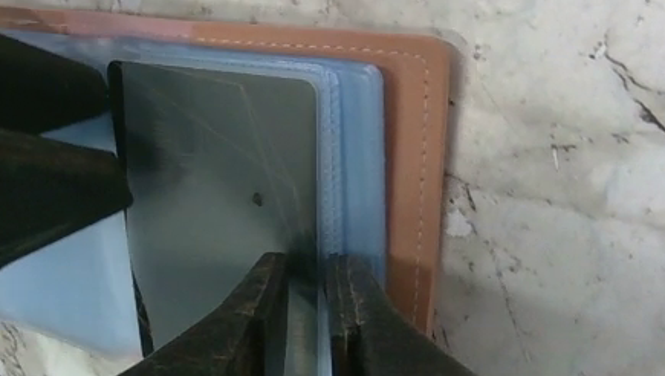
is there a card here
(Y/N)

Y

Estimate depth: the holder at [415, 165]. No need to be exact.

0.14 m, roughly.

